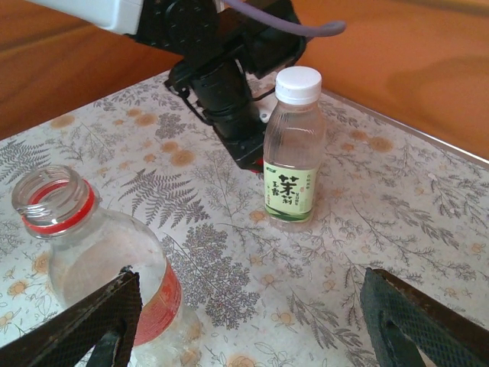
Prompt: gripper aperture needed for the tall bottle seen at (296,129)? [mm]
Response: 59

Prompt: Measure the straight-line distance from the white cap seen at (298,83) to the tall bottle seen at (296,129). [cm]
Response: 4.3

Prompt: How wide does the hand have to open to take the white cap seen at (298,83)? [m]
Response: 0.038

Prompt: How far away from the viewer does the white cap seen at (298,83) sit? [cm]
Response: 24.9

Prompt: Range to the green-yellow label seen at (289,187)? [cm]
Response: 31.9

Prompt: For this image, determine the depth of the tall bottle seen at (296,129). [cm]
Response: 27.5

